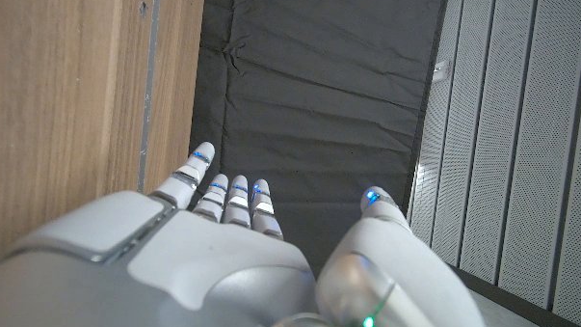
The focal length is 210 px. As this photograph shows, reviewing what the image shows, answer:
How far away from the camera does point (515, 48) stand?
126.0 cm

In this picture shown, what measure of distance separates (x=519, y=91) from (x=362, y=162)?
3.548 feet

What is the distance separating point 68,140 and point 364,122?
79.5cm

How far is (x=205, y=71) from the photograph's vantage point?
0.587m

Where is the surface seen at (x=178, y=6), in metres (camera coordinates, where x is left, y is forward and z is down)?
(0.179, 0.340, -0.231)

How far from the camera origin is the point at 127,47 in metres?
0.202

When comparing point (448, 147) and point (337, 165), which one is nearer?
point (337, 165)

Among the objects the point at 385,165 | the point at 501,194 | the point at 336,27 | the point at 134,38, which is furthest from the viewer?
the point at 501,194

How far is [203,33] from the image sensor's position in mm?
586

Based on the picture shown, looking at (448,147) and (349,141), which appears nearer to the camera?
(349,141)

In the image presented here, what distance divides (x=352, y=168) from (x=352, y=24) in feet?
1.514

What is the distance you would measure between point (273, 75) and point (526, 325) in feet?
4.764

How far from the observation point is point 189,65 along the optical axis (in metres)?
0.437

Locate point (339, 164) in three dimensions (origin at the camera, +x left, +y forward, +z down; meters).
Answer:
(-0.173, 0.775, 0.005)

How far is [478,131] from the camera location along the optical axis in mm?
1361

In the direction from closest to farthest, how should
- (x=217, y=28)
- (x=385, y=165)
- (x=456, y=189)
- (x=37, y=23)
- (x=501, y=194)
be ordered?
(x=37, y=23) < (x=217, y=28) < (x=385, y=165) < (x=501, y=194) < (x=456, y=189)

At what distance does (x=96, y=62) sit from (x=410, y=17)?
997 millimetres

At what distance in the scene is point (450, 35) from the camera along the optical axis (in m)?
1.624

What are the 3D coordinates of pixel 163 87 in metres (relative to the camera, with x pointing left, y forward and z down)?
(0.185, 0.303, -0.101)

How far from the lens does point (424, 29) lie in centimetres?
85.5

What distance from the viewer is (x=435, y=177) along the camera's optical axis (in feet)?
5.107

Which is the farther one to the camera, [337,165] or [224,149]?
[337,165]

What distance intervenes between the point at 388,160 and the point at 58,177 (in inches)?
35.12
